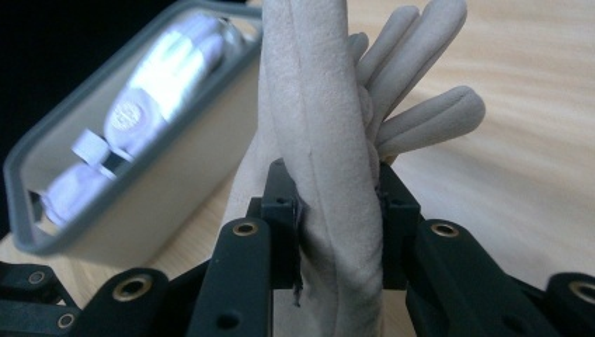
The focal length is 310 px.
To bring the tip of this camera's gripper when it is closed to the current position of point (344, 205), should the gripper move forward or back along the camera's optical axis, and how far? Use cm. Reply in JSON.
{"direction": "back", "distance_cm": 3.3}

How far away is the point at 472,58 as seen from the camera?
0.849ft

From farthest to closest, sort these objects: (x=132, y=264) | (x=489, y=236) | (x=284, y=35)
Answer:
(x=132, y=264) > (x=489, y=236) > (x=284, y=35)

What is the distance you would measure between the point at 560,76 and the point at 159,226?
1.094ft

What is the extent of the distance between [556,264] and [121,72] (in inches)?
16.63

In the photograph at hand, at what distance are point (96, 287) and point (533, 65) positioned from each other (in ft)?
1.378

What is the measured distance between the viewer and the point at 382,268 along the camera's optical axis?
8.3cm

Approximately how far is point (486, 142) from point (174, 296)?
0.225 meters

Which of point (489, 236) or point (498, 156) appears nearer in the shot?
point (489, 236)

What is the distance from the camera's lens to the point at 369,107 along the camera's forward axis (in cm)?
9.9

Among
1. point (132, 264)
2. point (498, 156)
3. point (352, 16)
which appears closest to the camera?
point (498, 156)

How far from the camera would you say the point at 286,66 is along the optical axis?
0.082 metres

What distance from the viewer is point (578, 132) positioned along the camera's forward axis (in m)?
0.194

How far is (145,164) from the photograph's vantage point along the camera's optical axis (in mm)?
222

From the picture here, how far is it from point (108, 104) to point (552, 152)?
16.54 inches

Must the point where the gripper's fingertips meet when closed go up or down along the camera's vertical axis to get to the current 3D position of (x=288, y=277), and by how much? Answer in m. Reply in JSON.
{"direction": "down", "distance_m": 0.021}

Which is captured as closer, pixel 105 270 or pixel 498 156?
pixel 498 156

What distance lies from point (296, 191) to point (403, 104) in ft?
0.672

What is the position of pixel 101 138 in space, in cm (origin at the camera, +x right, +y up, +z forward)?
(-19.0, 3.0, 29.5)

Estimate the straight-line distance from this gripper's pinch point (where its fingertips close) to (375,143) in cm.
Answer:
2.7

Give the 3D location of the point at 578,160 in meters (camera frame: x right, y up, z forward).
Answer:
(0.173, 0.005, 0.186)

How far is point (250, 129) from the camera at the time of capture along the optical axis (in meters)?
0.283

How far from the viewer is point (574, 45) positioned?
0.228 meters

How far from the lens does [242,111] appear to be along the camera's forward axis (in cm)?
26.6

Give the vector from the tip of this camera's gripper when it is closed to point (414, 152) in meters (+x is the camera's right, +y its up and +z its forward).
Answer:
(0.082, 0.021, 0.120)

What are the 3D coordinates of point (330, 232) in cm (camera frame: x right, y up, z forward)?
(0.9, -1.7, 8.1)

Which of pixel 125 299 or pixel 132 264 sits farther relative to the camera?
pixel 132 264
